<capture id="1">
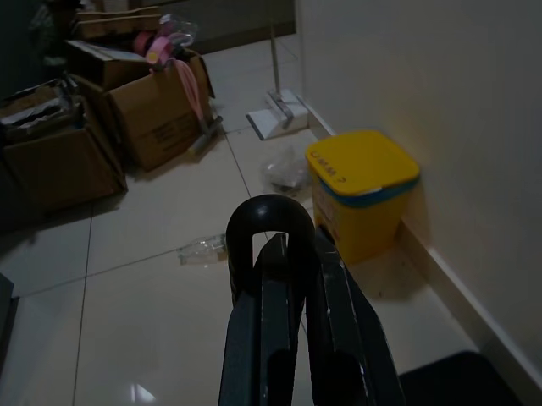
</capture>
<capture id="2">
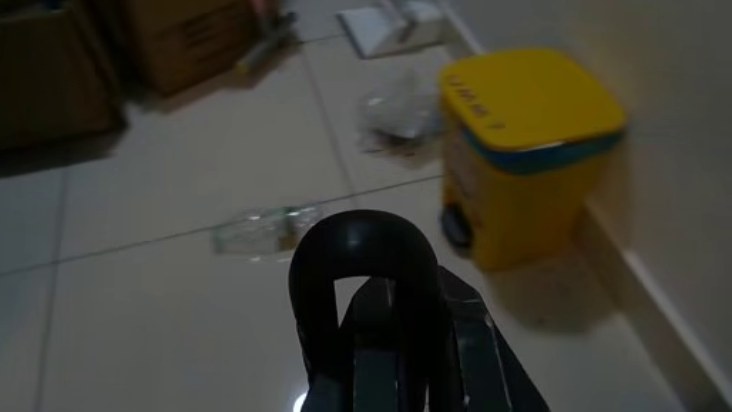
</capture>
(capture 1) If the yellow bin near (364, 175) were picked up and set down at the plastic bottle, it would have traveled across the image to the left.
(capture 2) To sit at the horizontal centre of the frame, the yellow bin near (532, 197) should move left.
